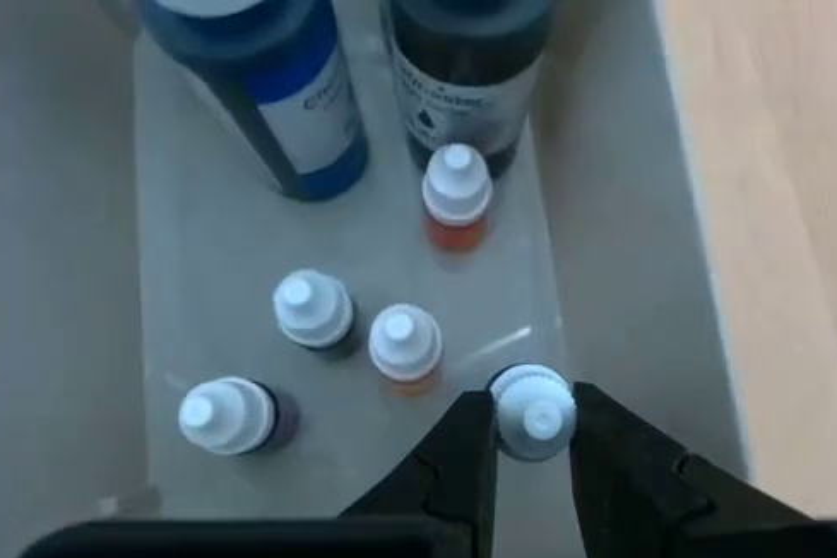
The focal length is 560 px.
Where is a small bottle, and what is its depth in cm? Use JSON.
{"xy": [408, 341], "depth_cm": 13.1}
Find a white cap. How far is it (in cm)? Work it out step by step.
Pixel: (457, 187)
Edge pixels: (457, 144), (457, 225)
Span in pixels = 225 - 144 = 81 px
Physical span ≈ 2.0 cm
Depth = focal length * physical span / span in pixels = 560 * 2.0 / 81 = 13.8 cm
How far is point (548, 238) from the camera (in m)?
0.172
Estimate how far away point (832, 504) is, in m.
0.169
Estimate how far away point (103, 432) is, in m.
0.140
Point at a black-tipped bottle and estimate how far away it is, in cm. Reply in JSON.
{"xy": [468, 41], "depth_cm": 10.4}
